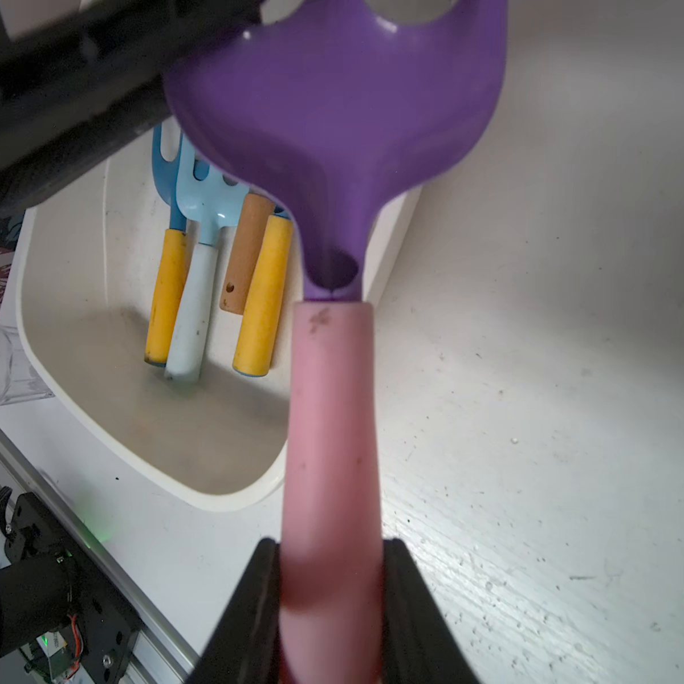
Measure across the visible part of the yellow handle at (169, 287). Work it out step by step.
True size ~ 9.9 cm
Edge pixels: (154, 364), (180, 231)
Apparent size = sqrt((180 - 154)**2 + (364 - 231)**2) = 136 px
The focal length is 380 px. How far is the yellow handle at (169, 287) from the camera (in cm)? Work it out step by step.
Distance = focal length * true size / apparent size = 380 * 9.9 / 136 = 27.7 cm
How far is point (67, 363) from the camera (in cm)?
27.8
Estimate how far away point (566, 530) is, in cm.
19.6
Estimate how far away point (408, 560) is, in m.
0.085
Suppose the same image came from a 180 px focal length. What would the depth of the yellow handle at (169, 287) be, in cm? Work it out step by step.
Distance = focal length * true size / apparent size = 180 * 9.9 / 136 = 13.1 cm
